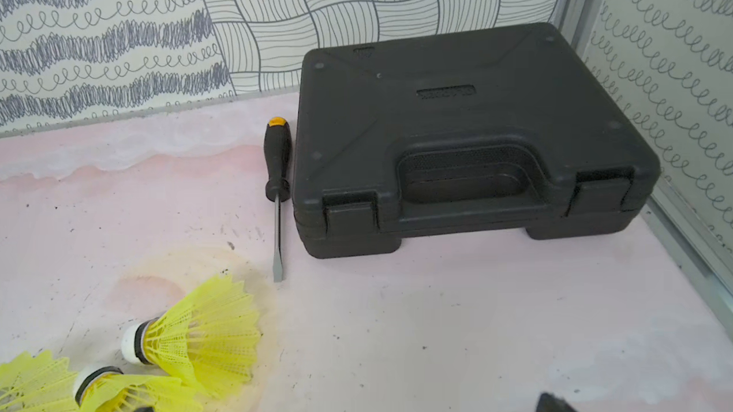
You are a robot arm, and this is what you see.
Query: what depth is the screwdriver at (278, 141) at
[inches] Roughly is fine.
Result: 14
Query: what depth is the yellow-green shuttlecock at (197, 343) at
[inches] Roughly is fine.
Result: 8
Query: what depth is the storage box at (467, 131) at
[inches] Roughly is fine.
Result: 10
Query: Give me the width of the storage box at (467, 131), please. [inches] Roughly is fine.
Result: 9
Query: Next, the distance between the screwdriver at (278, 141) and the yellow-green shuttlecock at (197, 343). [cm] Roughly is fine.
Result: 19
